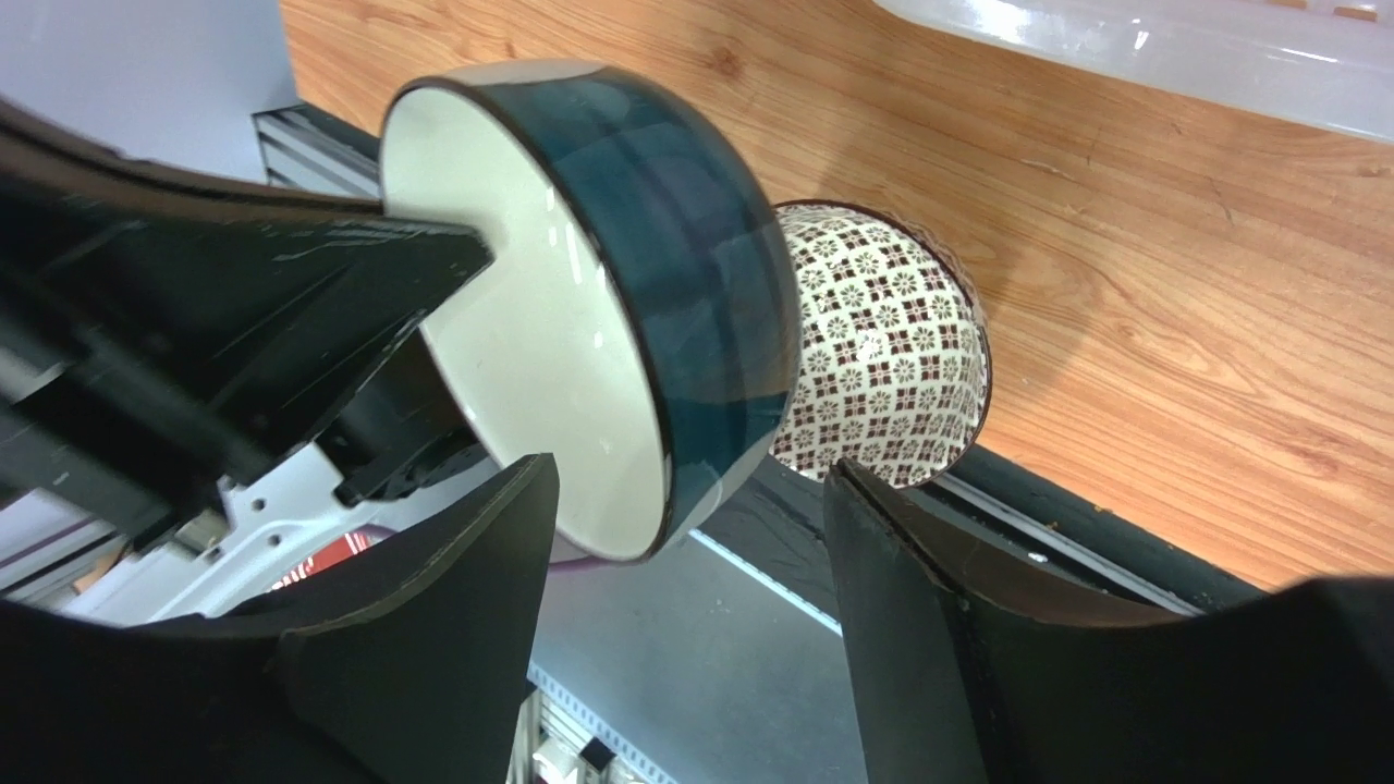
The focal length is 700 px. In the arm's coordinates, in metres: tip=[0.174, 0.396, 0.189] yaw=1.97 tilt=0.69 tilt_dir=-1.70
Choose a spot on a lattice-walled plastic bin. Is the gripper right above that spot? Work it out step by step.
Lattice-walled plastic bin: at (1285, 58)
Going straight down, the gripper lands at: (859, 320)
Gap right in the picture: about 0.076 m
Gap up in the picture: about 0.078 m
Picture right, in the arm's axes = (cos(yaw), sin(yaw)) = (cos(1.97), sin(1.97)) = (-0.389, 0.921)
Picture up, in the arm's axes = (-sin(yaw), cos(yaw)) = (-0.921, -0.389)
Move = gap right * picture right + gap up * picture up = 0.076 * (-0.389, 0.921) + 0.078 * (-0.921, -0.389) = (-0.101, 0.040) m
New position = tip + move = (0.174, 0.396) + (-0.101, 0.040) = (0.073, 0.436) m
Length of the move = sqrt((-0.101)^2 + 0.040^2) = 0.109 m
Lined up (within 0.02 m)? 0.109 >= 0.02, so no
